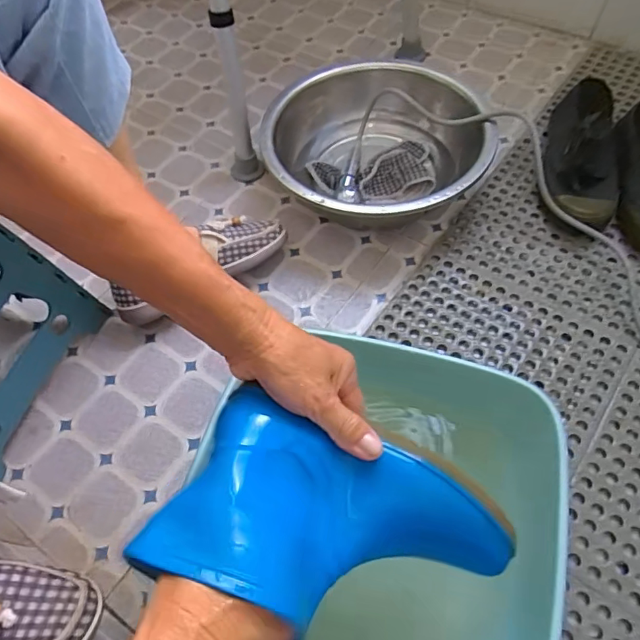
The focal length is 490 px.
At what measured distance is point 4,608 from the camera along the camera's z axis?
0.357 metres

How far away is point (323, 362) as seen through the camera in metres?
0.346

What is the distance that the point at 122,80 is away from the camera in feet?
1.605

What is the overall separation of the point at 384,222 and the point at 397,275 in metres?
0.098

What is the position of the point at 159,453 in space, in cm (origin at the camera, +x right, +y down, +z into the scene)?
(-19.3, 16.1, 57.7)

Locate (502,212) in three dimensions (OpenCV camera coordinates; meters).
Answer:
(0.271, -0.159, 0.753)

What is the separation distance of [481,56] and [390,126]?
1.083ft

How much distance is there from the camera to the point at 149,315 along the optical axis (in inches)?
24.98

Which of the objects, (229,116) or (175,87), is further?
(175,87)

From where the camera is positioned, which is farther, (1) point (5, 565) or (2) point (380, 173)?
(2) point (380, 173)

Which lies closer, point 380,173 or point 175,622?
point 175,622

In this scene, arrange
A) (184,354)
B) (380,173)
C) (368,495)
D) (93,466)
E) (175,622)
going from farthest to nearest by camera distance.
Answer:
(380,173), (184,354), (93,466), (368,495), (175,622)

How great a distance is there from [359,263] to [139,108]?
563 mm

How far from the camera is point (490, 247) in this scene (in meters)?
0.715

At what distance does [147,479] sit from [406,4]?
1.102m

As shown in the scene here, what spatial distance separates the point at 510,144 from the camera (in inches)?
32.81

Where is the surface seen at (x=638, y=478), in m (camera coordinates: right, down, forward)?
(0.347, 0.173, 0.538)

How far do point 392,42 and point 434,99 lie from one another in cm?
27.8

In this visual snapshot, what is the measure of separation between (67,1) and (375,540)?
1.569 feet

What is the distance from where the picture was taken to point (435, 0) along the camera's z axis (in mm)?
1087

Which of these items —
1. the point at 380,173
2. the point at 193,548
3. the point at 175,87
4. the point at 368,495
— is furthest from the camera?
the point at 175,87

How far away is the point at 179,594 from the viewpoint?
25.6 cm

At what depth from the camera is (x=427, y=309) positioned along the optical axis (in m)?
0.665
